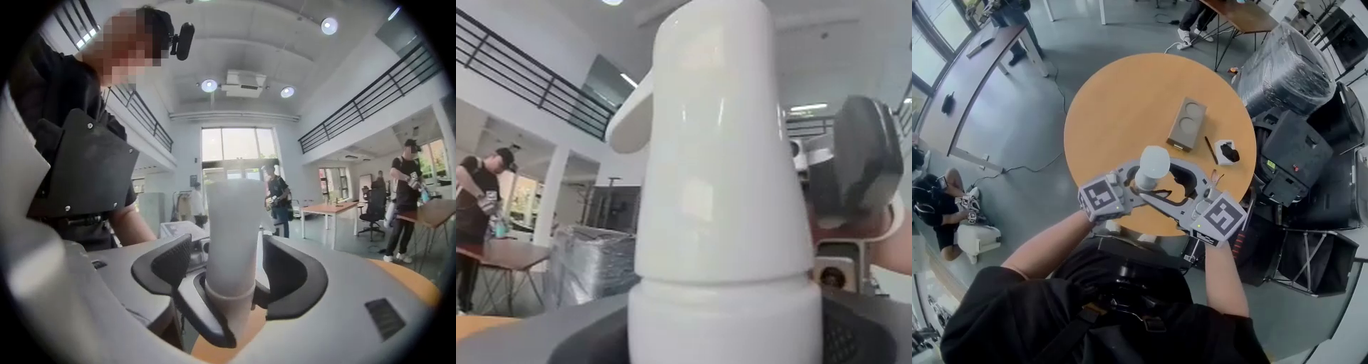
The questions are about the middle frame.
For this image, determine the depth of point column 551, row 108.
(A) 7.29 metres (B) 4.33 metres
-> (B)
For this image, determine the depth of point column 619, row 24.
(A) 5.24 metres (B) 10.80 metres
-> (A)
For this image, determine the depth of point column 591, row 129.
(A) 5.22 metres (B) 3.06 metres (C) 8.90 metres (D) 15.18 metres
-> (A)
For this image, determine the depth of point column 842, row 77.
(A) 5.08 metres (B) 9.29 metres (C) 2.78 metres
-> (A)
